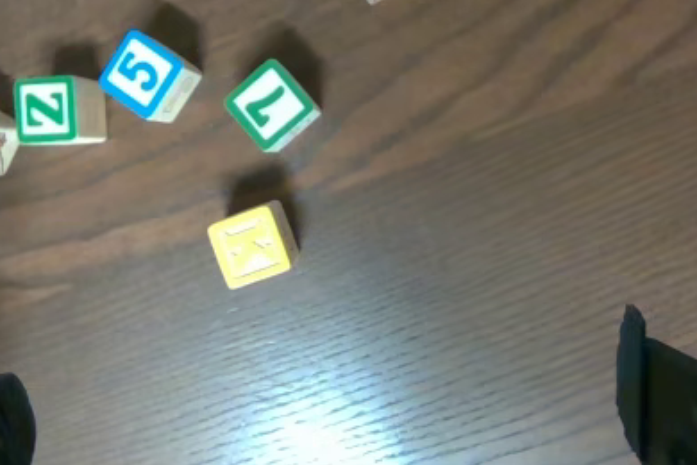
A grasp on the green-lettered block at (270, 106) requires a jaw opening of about 3.0 cm.
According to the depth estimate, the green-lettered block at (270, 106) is 25.1 cm from the camera.
